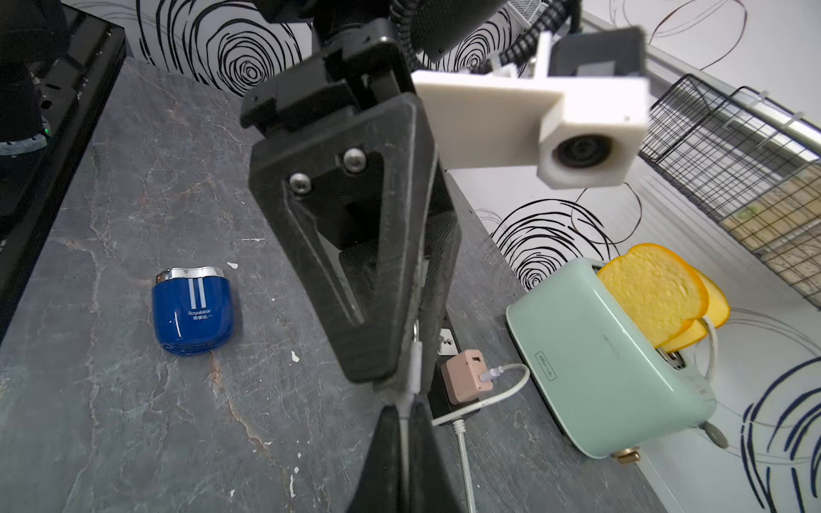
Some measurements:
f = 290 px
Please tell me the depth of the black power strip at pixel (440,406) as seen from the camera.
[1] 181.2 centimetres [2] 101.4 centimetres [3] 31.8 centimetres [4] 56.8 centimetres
3
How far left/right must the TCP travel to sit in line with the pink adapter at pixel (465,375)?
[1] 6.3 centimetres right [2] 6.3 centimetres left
1
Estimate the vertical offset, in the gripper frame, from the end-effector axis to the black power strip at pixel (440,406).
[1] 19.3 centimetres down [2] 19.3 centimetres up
1
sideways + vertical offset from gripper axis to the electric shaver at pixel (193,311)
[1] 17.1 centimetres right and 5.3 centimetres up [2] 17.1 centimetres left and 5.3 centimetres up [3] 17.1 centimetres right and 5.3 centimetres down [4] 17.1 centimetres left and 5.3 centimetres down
4
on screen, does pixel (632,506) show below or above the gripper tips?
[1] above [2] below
2
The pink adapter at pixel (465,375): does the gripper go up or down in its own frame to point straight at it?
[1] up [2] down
2
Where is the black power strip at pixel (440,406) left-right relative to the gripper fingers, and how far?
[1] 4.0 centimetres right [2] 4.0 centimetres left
1
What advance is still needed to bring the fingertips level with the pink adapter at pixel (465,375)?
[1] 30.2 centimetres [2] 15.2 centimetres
2
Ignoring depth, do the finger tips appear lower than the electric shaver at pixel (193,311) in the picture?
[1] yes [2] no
1
